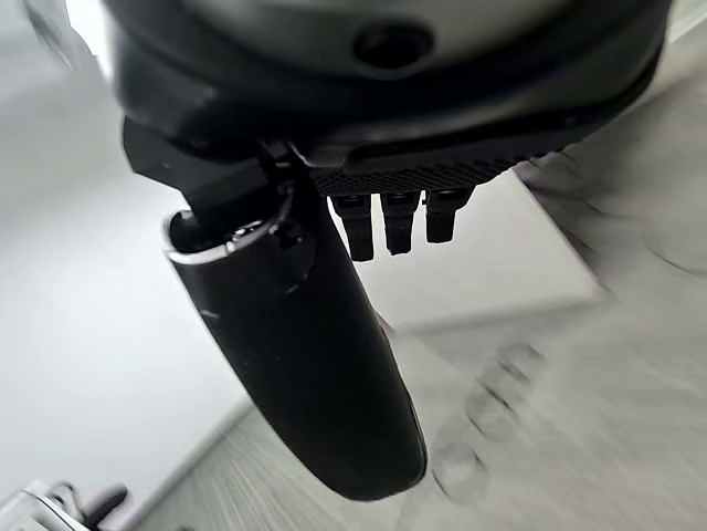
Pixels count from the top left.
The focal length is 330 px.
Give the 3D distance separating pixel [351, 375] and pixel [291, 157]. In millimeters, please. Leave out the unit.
53
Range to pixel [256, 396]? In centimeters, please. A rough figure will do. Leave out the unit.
8
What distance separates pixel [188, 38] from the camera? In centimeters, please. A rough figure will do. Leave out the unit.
4
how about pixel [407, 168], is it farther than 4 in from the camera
no
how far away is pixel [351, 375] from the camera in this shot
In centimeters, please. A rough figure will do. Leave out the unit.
8
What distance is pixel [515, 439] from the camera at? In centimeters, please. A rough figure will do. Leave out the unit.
82
